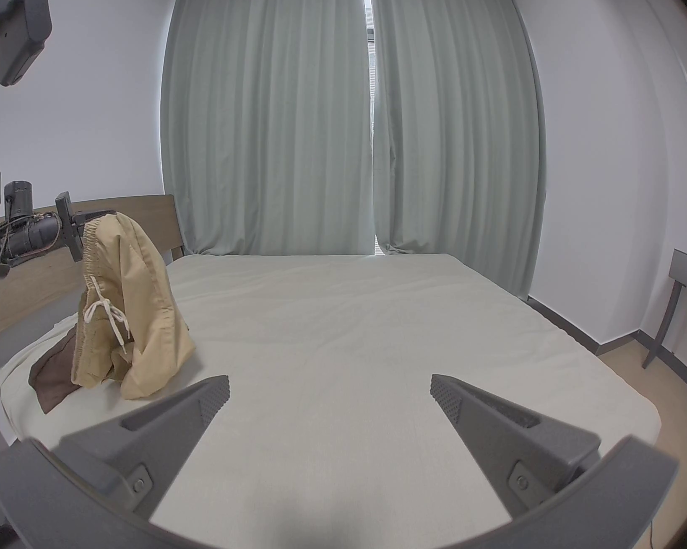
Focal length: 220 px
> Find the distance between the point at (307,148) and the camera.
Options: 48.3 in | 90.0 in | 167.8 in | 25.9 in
48.3 in
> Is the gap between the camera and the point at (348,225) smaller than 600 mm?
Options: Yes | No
No
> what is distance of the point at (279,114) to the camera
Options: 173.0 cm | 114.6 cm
114.6 cm
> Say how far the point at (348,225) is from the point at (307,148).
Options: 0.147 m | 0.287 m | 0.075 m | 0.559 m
0.559 m
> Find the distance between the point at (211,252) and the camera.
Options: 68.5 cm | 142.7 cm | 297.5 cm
142.7 cm
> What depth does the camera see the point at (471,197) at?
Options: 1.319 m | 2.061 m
1.319 m
